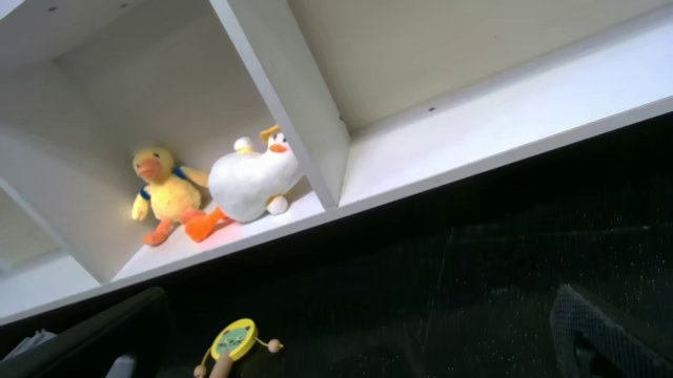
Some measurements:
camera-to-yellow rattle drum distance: 35.2 centimetres.
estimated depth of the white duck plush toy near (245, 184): 35.1 centimetres.
